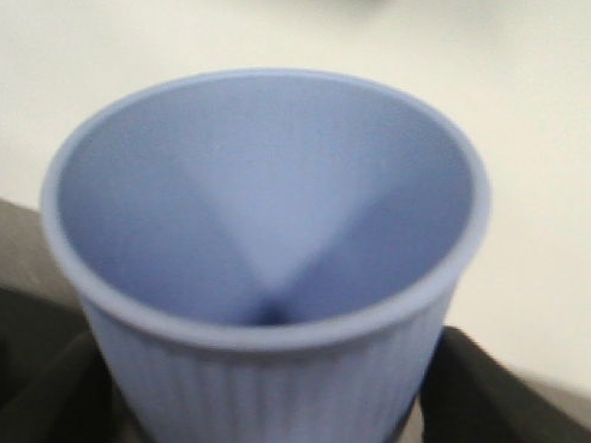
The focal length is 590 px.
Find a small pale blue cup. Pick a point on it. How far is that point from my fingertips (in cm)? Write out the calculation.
Where the fingertips would meet: pixel (273, 373), depth ~ 11.7 cm
Small pale blue cup: pixel (263, 232), depth ~ 17.2 cm
Ahead = object depth - fingertip depth = 17.2 - 11.7 = 5.5 cm
Right of the fingertips ~ -0.3 cm
Down from the fingertips ~ -2.7 cm
Total distance = sqrt(ahead**2 + right**2 + down**2) = sqrt(5.5**2 + (-0.3)**2 + (-2.7)**2) = 6.1 cm
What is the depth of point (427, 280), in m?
0.096
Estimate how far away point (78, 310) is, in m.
0.447
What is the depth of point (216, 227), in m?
0.169
